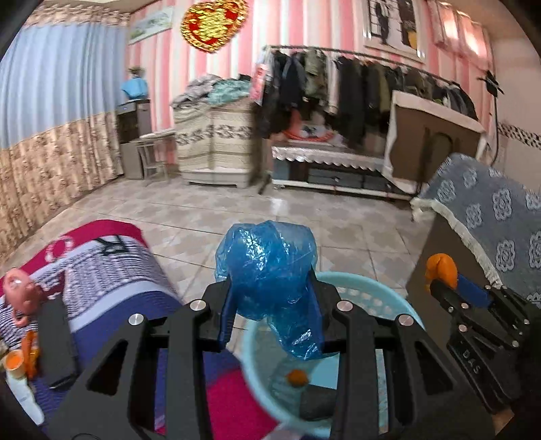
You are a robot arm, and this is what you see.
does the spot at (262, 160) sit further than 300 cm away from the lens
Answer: nope
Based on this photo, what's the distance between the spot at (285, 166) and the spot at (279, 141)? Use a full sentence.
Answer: The distance separating the spot at (285, 166) and the spot at (279, 141) is roughly 31 cm.
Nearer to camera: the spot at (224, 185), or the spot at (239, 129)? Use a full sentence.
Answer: Weighing the spot at (224, 185) against the spot at (239, 129) for camera distance, the nearer is the spot at (239, 129).
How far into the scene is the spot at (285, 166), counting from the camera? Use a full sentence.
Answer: The estimated depth of the spot at (285, 166) from the camera is 190 cm.
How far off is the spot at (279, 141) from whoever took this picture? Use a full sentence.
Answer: The spot at (279, 141) lies at roughly 201 cm from the camera.
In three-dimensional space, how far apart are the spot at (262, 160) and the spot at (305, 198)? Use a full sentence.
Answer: The distance from the spot at (262, 160) to the spot at (305, 198) is 66 cm.
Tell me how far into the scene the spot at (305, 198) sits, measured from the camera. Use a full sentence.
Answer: The range from the camera to the spot at (305, 198) is 183 cm.
